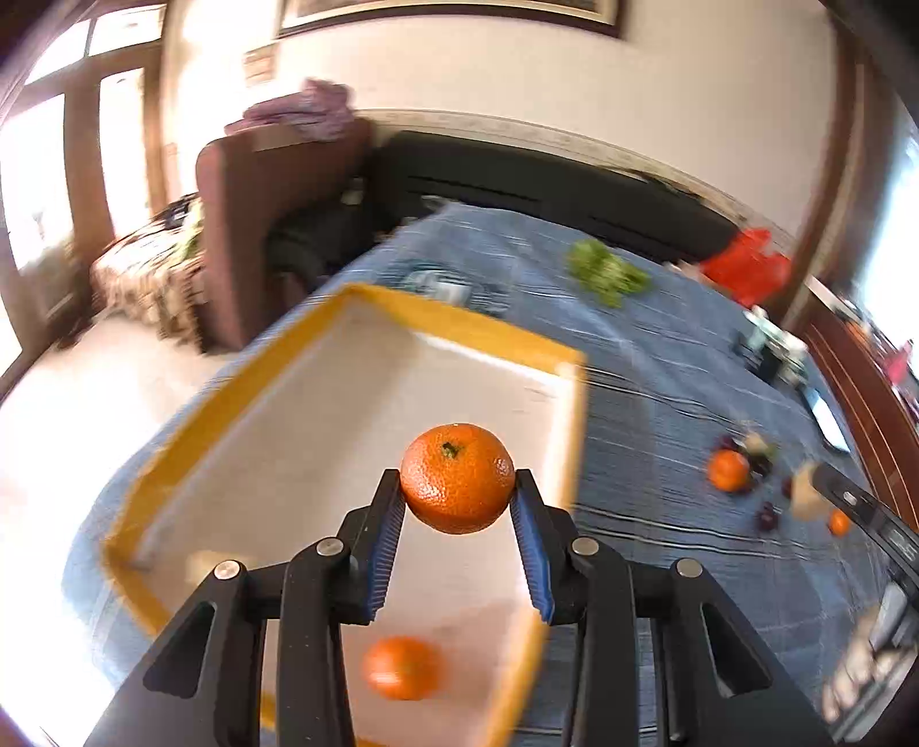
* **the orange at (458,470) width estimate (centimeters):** 4
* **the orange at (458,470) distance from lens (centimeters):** 11
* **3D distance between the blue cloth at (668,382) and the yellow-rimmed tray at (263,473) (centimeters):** 40
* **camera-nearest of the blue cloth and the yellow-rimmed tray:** yellow-rimmed tray
